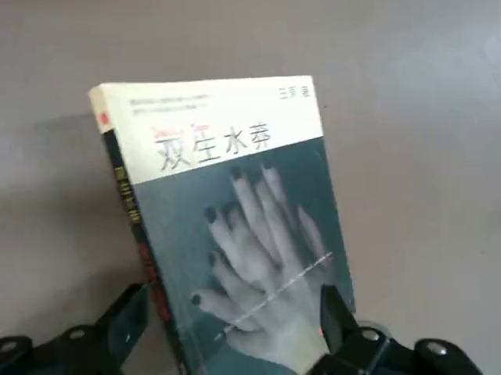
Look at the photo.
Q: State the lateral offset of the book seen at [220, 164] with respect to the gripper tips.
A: left 1.1 centimetres
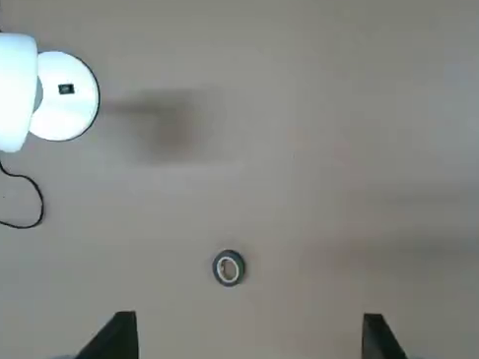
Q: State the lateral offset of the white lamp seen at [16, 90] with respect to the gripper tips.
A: left 21.6 centimetres
